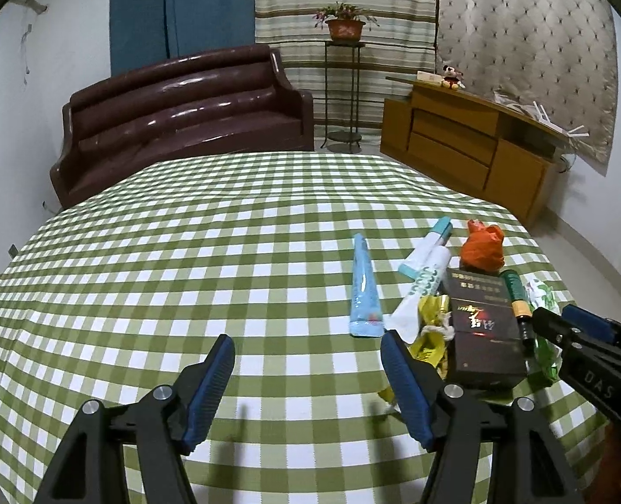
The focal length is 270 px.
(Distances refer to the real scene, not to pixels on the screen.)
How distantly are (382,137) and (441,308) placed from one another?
2.109 meters

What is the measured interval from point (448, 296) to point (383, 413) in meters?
0.083

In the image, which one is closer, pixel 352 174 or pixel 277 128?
pixel 352 174

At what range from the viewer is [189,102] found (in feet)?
5.494

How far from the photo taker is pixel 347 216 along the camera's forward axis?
25.9 centimetres

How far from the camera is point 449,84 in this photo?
4.507 ft

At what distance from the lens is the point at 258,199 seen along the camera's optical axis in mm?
294

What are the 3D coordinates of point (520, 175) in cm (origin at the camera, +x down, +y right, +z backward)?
(-44.0, 112.5, -108.3)

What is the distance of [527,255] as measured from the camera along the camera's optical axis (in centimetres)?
21.3

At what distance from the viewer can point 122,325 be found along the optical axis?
0.167 m

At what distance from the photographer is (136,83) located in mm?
1373

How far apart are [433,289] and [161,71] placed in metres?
2.213

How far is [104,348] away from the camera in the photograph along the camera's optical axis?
0.149 meters

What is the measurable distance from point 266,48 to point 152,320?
2367 millimetres

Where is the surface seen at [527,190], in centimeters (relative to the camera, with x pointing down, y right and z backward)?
(-35.6, 116.2, -107.5)

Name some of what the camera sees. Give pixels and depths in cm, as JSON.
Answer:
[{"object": "wooden cabinet", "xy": [470, 148], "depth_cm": 132.1}, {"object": "cigarette box", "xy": [483, 331], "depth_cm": 13.7}, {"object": "plant stand", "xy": [343, 82], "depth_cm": 182.3}, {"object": "brown sofa", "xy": [181, 121], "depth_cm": 160.8}]

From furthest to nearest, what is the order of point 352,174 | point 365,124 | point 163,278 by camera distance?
point 365,124 > point 352,174 > point 163,278

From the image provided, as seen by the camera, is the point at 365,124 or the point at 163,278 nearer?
the point at 163,278
